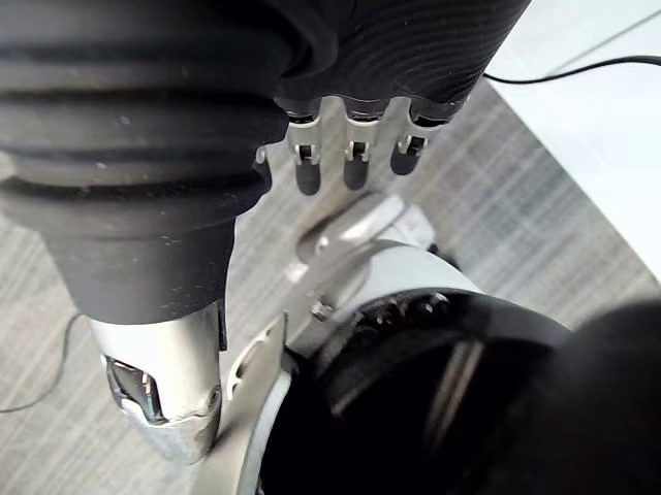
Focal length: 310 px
how far is the spot at pixel [337, 27] from the spot at pixel [25, 320] in real life
In cm, please. Around 92 cm.
So how far away from us is the spot at pixel [337, 27] in this picture in cm? Around 6 cm.
Distance, the spot at pixel [197, 310] to the spot at pixel [308, 167] in cm? Around 16 cm.
